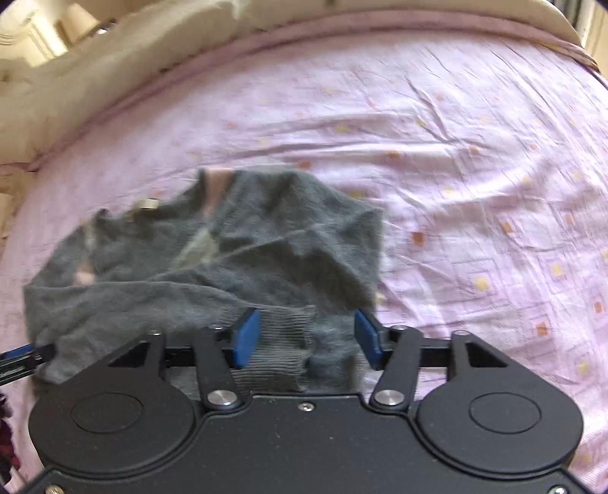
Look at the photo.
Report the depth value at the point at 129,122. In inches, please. 15.5 in
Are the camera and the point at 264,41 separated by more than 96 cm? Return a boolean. False
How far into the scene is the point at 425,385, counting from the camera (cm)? 14.8 cm
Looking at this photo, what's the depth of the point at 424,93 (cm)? 26.7 cm
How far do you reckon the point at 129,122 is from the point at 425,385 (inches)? 22.0 in
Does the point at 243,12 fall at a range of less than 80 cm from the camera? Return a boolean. True
